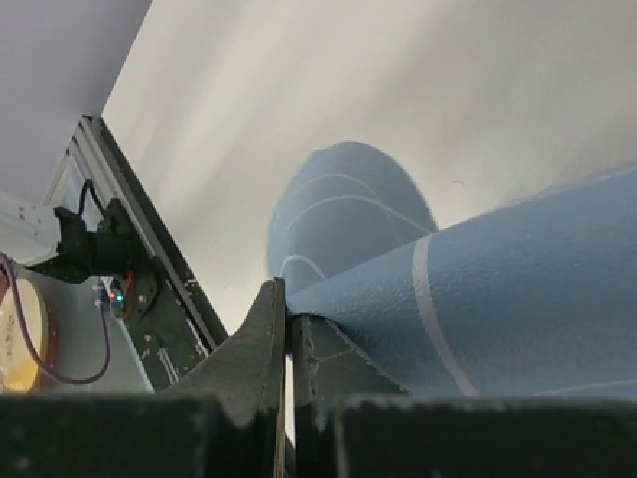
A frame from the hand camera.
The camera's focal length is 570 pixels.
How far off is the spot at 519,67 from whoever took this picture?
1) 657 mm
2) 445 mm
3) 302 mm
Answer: 2) 445 mm
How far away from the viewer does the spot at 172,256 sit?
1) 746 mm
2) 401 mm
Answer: 1) 746 mm
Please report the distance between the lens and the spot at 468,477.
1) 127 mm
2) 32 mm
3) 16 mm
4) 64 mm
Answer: 2) 32 mm
